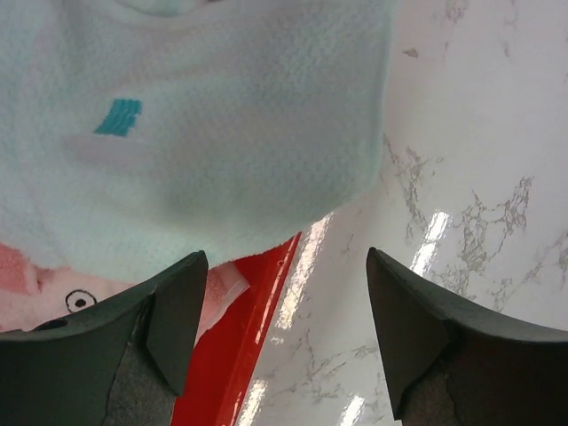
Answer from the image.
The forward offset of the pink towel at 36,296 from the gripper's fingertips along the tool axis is 2.2 cm.
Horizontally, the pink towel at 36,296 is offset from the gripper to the left.
